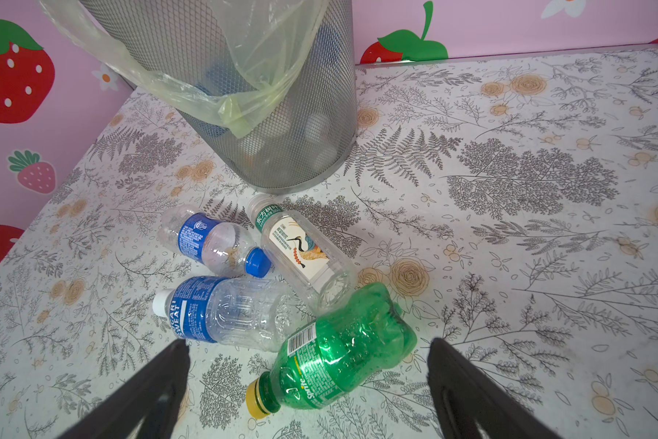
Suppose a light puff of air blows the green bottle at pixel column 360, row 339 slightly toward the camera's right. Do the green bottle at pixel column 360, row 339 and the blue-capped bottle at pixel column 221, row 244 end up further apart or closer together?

further apart

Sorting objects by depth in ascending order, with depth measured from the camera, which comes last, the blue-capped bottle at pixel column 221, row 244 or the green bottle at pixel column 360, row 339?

the blue-capped bottle

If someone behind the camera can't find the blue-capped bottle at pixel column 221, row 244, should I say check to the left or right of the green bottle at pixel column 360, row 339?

left

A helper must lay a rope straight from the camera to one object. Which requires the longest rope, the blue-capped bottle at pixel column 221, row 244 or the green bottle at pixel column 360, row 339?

the blue-capped bottle

